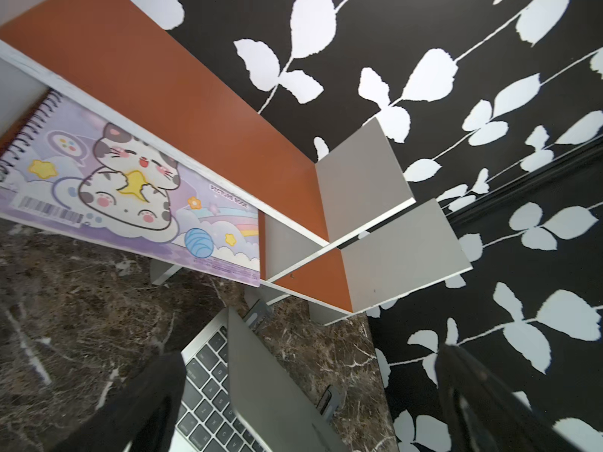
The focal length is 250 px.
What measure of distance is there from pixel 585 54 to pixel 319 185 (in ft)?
1.918

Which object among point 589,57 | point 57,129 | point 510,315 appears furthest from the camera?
point 510,315

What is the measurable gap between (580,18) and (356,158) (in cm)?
48.8

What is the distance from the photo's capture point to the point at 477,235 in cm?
77.4

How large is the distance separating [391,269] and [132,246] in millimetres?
443

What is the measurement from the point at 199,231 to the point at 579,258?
2.780ft

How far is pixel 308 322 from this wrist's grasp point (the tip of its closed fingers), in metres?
0.539

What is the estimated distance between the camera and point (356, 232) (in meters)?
0.308

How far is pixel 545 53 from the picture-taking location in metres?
0.469

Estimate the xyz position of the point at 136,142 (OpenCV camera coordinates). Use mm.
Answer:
(-208, -99, 320)

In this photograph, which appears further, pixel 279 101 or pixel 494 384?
pixel 279 101

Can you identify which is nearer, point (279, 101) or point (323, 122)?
point (279, 101)

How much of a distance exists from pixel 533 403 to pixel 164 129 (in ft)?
2.821

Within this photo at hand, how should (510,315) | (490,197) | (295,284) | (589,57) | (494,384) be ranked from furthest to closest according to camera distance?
(490,197)
(510,315)
(589,57)
(295,284)
(494,384)

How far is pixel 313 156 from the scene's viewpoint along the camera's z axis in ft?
2.011

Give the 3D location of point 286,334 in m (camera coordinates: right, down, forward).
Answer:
(-0.032, 0.212, 0.540)

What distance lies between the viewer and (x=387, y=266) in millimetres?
526

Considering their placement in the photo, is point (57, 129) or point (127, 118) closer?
point (127, 118)

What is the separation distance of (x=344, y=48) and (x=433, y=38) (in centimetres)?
15.8

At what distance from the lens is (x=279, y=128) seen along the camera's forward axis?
1.799ft

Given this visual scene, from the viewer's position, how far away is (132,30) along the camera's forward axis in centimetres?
22.7

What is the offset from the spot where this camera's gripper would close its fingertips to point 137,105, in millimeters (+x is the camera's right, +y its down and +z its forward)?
(-126, -135, 96)

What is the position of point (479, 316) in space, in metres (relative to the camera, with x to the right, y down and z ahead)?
(0.489, 0.233, 0.699)

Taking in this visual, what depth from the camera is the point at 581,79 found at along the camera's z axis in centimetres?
51.4

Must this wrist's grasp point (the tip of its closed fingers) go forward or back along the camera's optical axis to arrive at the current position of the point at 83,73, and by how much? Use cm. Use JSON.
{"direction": "forward", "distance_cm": 7.4}

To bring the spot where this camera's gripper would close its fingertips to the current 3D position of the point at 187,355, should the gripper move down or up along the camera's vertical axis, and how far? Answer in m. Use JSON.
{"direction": "down", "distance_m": 0.096}

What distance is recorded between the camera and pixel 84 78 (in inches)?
6.65
